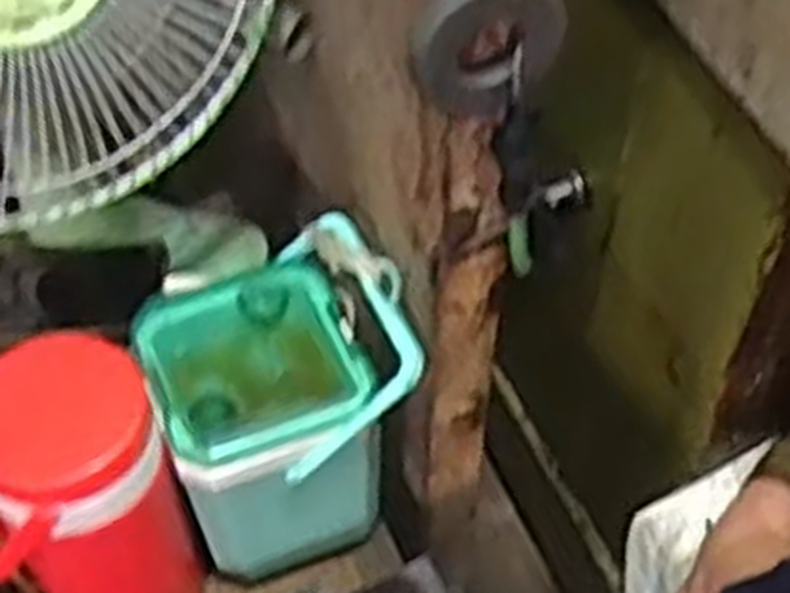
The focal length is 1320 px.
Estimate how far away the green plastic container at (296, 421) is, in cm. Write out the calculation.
Edges: (249, 271), (352, 548)
Actual size ≈ 18.5 cm
Size in pixels = √((352 - 249)² + (548 - 271)²) = 296 px
Depth = focal length · actual size / size in pixels = 1320 · 18.5 / 296 = 82.5 cm
